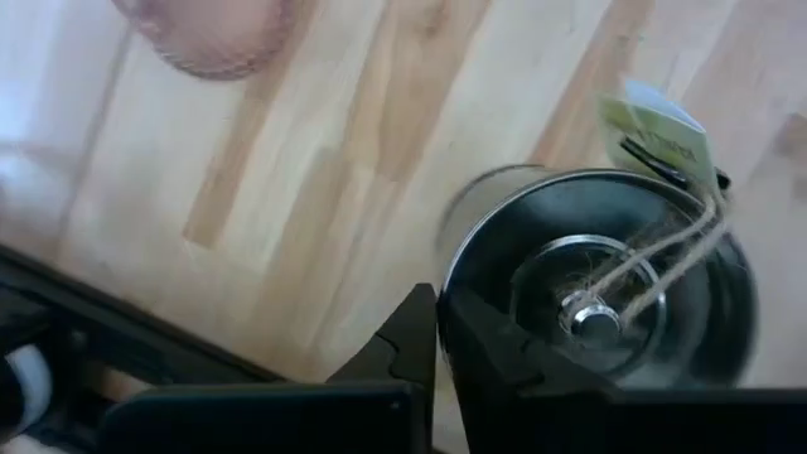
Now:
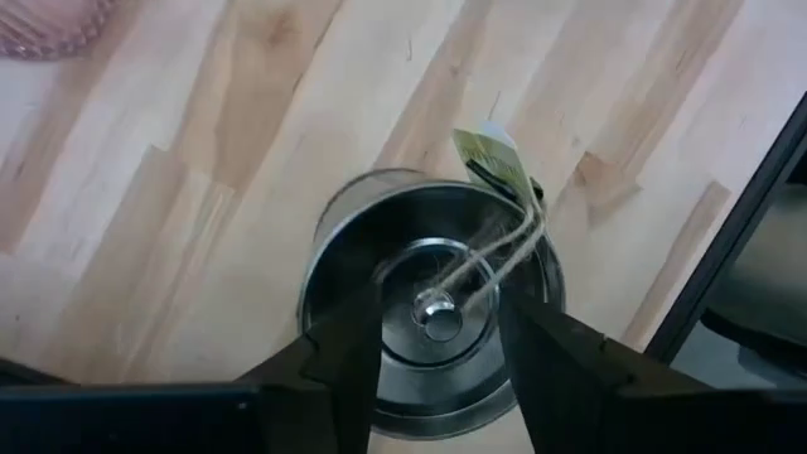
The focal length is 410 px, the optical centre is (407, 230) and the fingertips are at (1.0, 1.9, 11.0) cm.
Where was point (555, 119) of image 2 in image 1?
[750, 78]
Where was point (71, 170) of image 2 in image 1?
[256, 175]
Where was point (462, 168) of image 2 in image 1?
[615, 149]
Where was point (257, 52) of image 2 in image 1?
[415, 45]
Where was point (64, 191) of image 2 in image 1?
[251, 193]
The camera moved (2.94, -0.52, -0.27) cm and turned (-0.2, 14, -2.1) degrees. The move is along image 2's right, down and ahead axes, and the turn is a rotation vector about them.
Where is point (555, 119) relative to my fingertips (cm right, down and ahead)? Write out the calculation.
In image 1: (750, 78)
Lens distortion: small
Corrected for the turn = (750, 78) rotated by (0.2, -14, 2.1) degrees = (611, 108)
Parallax in x = 611 − 555 = 56 px
Pixels from centre = 611 − 407 = 204 px
Depth = (focal length × move right − pixels from centre × move ahead) / parallax = (410 × 2.94 − 204 × (-0.27)) / 56 = (1205.4 − (-55.08)) / 56 = 1260.48 / 56 = 22.5 cm
Right of the camera = (x − centre x) × depth / focal length = (555 − 407) × 22.5 / 410 = 8.1 cm
Down from the camera = (y − centre y) × depth / focal length = (119 − 230) × 22.5 / 410 = -6.1 cm
Offset = (right, down, depth) − fingertips = (8.1, -6.1, 22.5) − (1.0, 1.9, 11.0) = (7.1, -8.0, 11.5) cm
Between the fingers? no
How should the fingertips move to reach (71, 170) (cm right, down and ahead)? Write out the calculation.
In image 1: (256, 175)
Lens distortion: too large to triangulate
Depth ≈ 17.5 cm
Right of the camera ≈ -14.6 cm
Down from the camera ≈ -2.6 cm
Offset = (right, down, depth) − fingertips = (-14.6, -2.6, 17.5) − (1.0, 1.9, 11.0) = (-15.6, -4.5, 6.5) cm
Between the fingers? no
